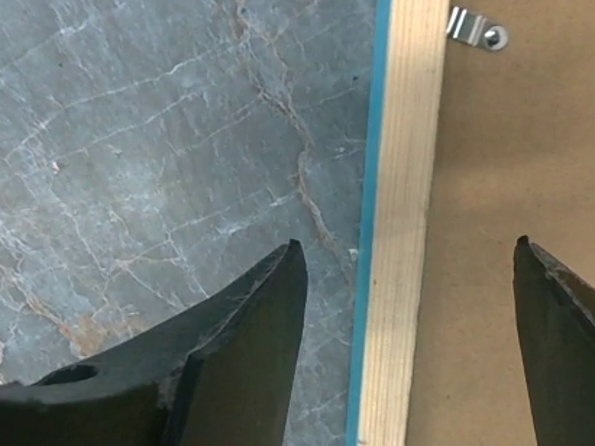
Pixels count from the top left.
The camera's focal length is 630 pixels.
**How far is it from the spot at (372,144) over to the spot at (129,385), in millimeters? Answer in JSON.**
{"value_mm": 107}

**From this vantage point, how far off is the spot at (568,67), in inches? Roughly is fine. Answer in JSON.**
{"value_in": 6}

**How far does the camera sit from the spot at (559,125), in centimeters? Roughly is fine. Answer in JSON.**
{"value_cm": 16}

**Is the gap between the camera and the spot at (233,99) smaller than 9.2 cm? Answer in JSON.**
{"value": false}

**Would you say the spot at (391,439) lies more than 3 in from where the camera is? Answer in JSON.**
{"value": true}

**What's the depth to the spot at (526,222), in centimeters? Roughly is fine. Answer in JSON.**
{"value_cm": 17}

